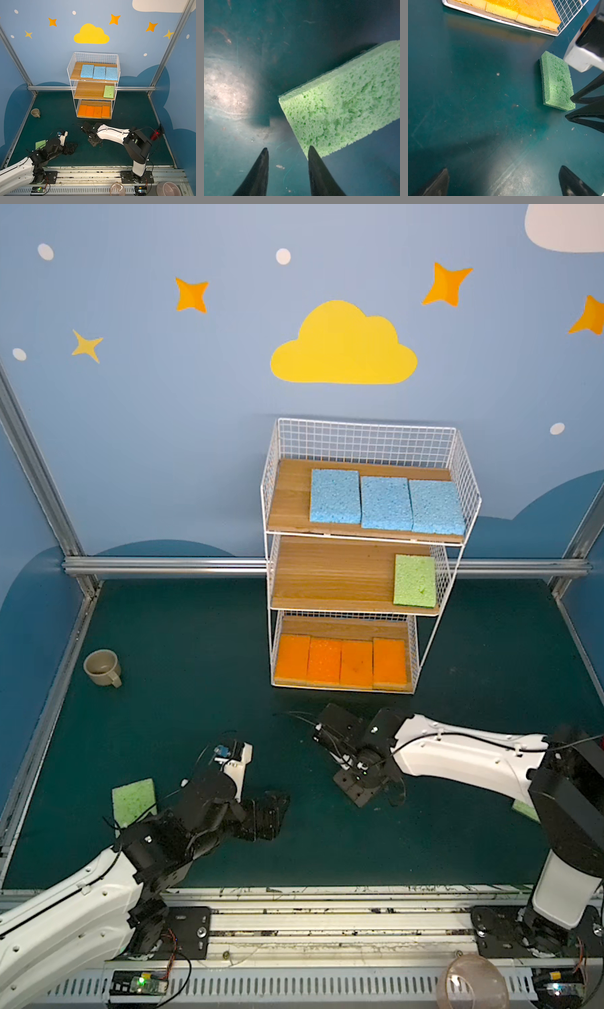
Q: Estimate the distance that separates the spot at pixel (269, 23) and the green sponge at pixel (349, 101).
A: 9.1 centimetres
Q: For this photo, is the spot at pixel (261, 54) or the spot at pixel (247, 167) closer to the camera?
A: the spot at pixel (261, 54)
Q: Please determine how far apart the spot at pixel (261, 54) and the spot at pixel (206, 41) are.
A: 4.4 centimetres
